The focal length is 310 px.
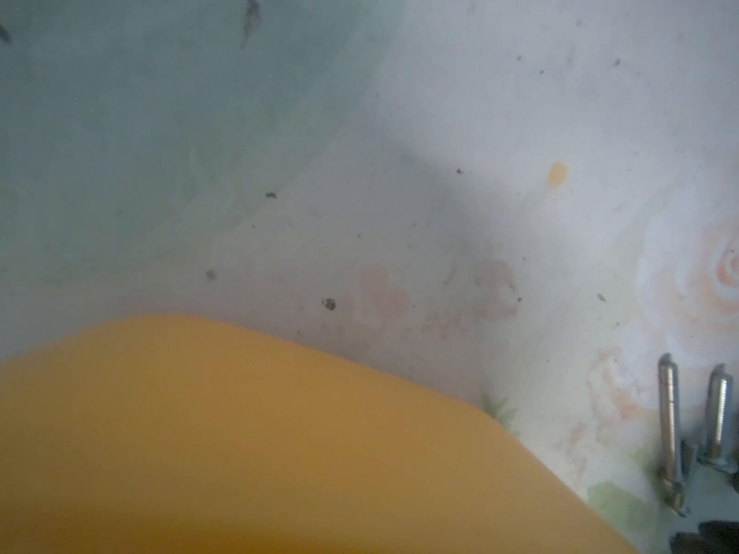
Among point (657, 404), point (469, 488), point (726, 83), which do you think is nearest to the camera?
point (469, 488)

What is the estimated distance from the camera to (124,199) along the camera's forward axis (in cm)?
7.0

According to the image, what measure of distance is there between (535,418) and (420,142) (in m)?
0.093

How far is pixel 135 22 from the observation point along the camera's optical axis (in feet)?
0.212

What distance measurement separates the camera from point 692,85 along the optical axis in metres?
0.089

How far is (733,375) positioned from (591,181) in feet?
0.342

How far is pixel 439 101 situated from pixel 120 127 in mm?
71

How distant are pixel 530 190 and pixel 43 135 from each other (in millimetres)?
113

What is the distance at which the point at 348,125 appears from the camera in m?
0.076

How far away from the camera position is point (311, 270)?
8.1 centimetres

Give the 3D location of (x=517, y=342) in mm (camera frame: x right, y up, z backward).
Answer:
(47, -20, -97)

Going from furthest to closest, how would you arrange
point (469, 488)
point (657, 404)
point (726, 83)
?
point (657, 404), point (726, 83), point (469, 488)

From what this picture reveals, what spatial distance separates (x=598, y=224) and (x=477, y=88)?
0.053 metres

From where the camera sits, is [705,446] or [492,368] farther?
[705,446]

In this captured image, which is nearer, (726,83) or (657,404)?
(726,83)

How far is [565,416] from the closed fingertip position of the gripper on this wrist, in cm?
7.1

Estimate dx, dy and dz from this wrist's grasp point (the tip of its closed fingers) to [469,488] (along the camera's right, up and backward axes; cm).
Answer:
(2.0, 1.4, 2.9)

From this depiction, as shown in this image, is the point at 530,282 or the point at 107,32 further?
the point at 530,282

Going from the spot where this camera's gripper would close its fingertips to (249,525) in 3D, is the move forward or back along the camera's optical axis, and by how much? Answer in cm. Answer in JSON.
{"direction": "back", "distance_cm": 5.2}

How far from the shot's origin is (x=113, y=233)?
0.233ft

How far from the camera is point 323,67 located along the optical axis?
0.237ft

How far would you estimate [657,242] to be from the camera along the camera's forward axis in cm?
9.8

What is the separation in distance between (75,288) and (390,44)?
89 millimetres

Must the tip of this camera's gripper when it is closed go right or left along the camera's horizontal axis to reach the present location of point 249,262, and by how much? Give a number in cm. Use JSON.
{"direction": "left", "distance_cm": 3.1}

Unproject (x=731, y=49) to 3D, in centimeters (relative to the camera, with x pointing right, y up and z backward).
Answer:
(10.0, 5.8, -8.9)

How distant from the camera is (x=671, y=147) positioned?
92 mm

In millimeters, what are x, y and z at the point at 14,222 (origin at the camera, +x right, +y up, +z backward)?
(-75, 11, -67)
